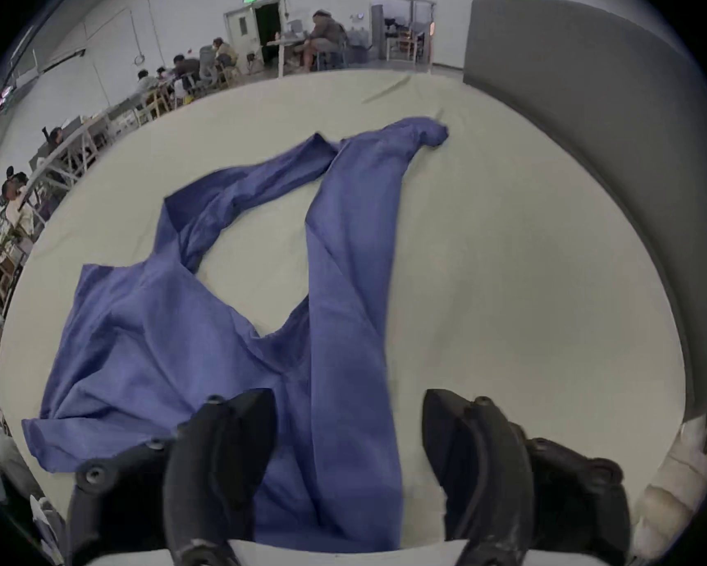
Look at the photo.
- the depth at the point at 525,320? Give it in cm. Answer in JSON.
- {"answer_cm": 15.8}
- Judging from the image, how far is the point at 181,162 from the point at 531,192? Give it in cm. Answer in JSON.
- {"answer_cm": 58.9}
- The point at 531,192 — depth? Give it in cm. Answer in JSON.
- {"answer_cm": 25.4}
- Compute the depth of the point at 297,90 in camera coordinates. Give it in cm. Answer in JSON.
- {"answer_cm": 53.3}
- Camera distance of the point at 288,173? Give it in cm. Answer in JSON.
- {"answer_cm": 24.5}
